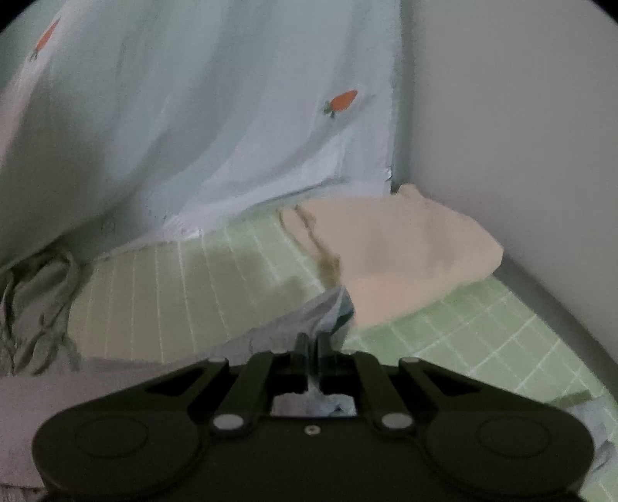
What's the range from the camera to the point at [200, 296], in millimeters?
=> 333 millimeters
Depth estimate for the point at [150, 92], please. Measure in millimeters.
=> 285 millimeters
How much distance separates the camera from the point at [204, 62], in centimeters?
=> 29.9 centimeters
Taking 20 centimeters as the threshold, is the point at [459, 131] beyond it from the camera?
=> Yes
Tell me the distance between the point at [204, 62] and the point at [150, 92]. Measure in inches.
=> 3.3 inches
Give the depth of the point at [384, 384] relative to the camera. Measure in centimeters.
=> 7.2 centimeters
